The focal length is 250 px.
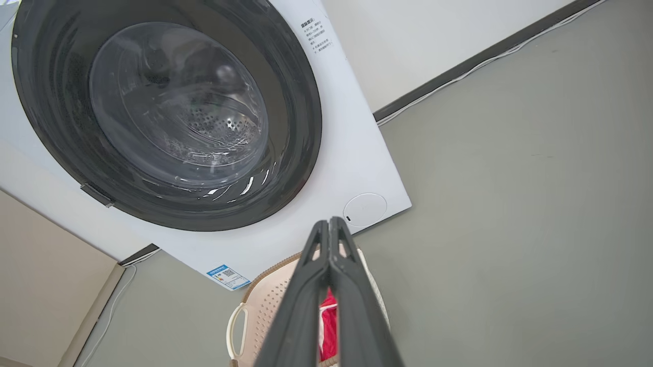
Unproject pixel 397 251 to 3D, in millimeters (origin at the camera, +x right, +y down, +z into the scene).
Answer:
(170, 162, 600)

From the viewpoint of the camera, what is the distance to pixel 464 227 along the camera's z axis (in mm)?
555

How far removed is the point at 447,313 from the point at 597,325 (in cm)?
20.9

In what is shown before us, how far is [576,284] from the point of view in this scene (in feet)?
1.280

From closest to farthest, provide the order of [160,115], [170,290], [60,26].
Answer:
[60,26] < [160,115] < [170,290]

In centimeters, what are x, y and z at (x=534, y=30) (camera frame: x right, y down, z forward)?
(73.1, -53.6, 84.9)

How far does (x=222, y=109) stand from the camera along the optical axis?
19.13 inches

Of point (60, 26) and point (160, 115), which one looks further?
point (160, 115)

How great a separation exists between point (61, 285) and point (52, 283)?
3.8cm

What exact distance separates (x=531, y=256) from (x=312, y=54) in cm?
52.5

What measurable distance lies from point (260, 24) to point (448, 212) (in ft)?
1.785

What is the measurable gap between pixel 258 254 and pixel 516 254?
1.926 feet

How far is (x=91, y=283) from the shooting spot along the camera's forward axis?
126.0 centimetres

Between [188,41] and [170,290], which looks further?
[170,290]

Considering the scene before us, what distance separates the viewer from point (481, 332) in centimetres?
41.6

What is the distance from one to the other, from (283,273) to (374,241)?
0.241 m

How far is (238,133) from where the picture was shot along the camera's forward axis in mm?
514

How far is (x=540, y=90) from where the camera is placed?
69.5 cm

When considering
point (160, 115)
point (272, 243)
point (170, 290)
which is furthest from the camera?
point (170, 290)

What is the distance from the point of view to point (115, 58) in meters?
0.400

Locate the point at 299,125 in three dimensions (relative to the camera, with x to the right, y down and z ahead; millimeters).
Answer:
(-47, -106, 457)

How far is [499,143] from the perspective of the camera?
65.0 centimetres

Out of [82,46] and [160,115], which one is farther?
[160,115]
